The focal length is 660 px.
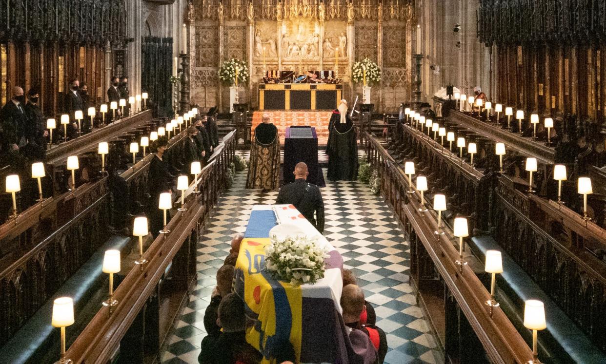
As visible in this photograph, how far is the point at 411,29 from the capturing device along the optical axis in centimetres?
2692

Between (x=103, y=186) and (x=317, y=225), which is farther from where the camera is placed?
(x=103, y=186)

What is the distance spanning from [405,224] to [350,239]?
959 millimetres

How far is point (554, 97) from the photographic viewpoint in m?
16.3

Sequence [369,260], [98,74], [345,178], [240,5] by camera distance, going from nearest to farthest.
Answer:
[369,260]
[345,178]
[98,74]
[240,5]

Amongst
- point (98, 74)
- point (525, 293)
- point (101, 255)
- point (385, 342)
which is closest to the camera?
point (385, 342)

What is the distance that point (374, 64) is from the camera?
87.1 feet

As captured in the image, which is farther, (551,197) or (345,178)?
(345,178)

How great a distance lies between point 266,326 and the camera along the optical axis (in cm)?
455

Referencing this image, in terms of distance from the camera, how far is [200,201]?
9875 mm

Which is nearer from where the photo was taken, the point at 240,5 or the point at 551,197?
the point at 551,197

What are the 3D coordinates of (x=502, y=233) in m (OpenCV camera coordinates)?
(2.54, 0.65, 8.44)

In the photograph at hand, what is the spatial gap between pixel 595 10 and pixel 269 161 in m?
7.24

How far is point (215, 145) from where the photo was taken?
17516 millimetres

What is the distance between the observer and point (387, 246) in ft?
35.0

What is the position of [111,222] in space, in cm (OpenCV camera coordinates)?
(-277, 59, 962)

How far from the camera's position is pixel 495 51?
20500mm

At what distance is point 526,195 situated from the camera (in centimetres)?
757

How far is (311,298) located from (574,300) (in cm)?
276

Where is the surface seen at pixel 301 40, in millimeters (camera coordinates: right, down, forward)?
(-50, -5764, 26984)

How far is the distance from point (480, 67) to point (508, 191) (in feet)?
45.7

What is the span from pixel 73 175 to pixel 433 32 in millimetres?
19096

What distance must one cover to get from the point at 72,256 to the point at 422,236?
13.2ft
